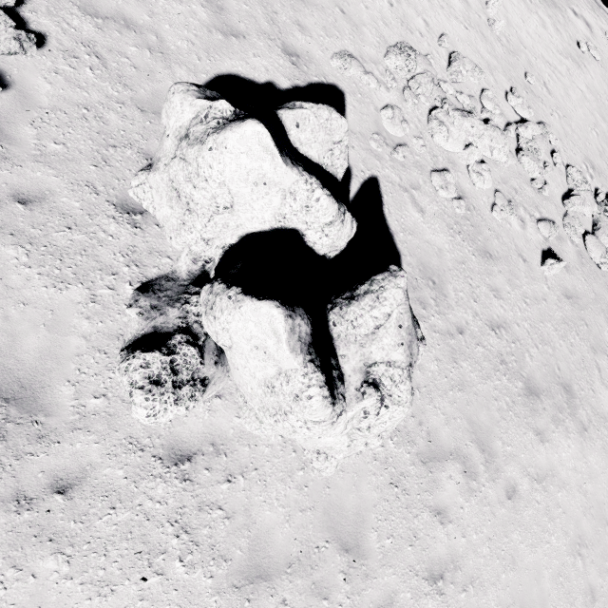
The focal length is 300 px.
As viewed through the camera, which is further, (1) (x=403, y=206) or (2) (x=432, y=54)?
(2) (x=432, y=54)

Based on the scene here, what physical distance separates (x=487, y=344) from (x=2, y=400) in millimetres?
10020

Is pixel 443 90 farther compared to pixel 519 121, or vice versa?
pixel 519 121

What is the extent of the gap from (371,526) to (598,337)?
35.9 feet

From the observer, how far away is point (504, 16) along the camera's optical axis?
13391 millimetres

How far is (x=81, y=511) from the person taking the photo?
400 cm

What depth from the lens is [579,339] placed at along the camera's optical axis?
33.9 feet

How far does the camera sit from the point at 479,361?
26.6ft

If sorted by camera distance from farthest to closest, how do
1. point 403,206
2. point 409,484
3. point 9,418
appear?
1. point 403,206
2. point 409,484
3. point 9,418

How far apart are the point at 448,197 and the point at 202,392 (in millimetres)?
8607

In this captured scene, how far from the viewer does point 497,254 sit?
9500 mm

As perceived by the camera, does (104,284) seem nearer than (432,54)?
Yes

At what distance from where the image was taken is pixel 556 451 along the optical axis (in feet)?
28.6

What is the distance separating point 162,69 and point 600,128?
62.9 ft

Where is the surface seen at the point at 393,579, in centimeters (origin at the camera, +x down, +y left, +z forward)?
(523, -171, 578)

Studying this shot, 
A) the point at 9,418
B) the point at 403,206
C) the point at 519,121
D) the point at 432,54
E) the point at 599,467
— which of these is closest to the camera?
the point at 9,418

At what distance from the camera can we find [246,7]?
7.59m

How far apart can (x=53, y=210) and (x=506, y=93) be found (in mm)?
15417

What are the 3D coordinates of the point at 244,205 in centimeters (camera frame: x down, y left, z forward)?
(-152, 92, 470)

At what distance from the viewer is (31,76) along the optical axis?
5.08 meters

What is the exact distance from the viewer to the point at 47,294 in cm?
443

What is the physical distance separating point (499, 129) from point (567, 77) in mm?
8488

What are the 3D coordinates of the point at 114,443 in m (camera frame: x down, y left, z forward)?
(1.98, 2.70, 4.33)
